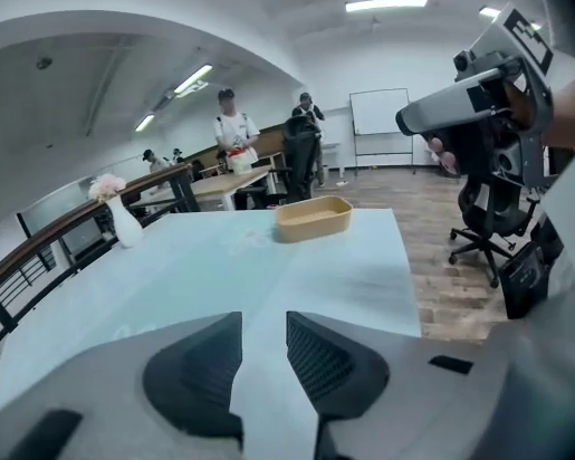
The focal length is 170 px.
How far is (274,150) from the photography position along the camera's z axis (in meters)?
4.136

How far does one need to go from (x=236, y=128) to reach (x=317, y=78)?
2853 mm

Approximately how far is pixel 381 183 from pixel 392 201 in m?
0.823

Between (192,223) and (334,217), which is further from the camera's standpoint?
(192,223)

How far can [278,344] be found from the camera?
175 millimetres

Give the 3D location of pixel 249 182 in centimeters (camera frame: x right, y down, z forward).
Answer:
(-30.6, -39.3, 132.7)

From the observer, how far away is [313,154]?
1.179 meters

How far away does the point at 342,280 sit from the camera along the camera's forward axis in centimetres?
24.6

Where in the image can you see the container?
[313, 217]

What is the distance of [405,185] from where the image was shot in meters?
2.583

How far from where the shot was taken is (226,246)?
388mm

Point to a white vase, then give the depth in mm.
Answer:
(118, 217), 435 mm

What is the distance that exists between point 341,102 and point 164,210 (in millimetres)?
3926

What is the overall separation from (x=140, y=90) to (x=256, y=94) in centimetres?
295.6

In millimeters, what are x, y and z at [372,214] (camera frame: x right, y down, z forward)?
(209, -37, 401)

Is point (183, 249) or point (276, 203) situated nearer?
point (183, 249)

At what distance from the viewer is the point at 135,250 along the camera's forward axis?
1.474ft

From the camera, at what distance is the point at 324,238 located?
1.148 feet

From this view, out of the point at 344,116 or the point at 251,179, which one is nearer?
the point at 251,179
